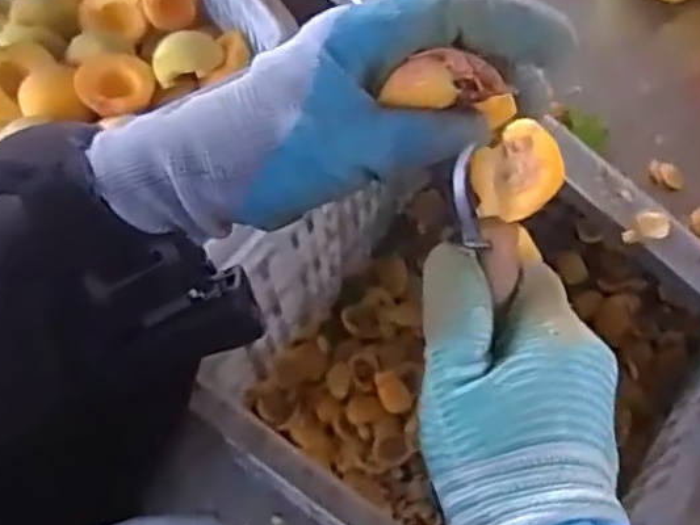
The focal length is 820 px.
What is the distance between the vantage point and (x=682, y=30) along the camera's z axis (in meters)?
0.461

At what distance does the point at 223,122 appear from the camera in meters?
0.306

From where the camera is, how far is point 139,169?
12.14 inches

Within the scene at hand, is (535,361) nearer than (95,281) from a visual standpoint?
Yes

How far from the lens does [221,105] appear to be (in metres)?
0.310

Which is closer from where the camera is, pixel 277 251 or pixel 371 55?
pixel 371 55

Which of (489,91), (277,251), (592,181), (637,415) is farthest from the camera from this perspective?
(637,415)

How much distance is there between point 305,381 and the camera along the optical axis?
2.404 ft

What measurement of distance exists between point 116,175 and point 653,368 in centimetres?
58.2

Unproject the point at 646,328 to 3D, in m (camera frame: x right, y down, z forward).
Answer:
(0.286, 0.064, 0.770)

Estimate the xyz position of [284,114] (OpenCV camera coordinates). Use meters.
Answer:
(-0.023, -0.054, 0.299)

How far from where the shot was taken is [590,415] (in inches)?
11.14

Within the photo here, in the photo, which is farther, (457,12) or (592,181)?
(592,181)

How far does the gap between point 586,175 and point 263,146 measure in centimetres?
15.4

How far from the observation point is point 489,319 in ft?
0.955

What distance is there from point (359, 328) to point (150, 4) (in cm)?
36.3

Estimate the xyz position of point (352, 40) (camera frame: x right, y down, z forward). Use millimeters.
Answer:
(1, -83, 304)

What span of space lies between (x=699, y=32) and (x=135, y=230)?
1.121 feet

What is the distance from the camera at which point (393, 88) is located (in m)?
0.310

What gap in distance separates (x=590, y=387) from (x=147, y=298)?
0.172 m

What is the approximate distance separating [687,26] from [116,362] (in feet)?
1.187

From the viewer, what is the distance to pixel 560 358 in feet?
0.934

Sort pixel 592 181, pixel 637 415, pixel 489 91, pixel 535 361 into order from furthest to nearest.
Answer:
pixel 637 415, pixel 592 181, pixel 489 91, pixel 535 361
